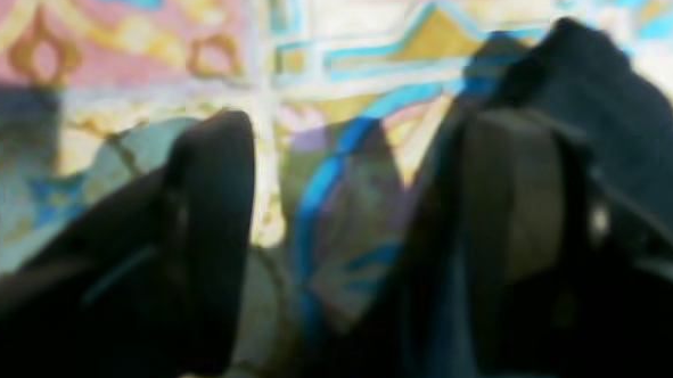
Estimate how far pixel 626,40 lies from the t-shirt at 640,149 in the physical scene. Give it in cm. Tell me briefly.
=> Just about 3.5 cm.
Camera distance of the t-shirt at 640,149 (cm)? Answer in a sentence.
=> It's about 15.6 cm away.
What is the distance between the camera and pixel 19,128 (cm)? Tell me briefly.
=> 13.0 cm, roughly.
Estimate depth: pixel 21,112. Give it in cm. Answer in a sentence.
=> It's 13.0 cm away.
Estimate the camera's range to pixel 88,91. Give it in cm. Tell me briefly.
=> 13.3 cm from the camera.
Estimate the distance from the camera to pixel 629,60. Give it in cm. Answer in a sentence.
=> I'd estimate 16.7 cm.
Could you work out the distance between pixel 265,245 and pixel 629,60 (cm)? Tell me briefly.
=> Looks like 11.2 cm.
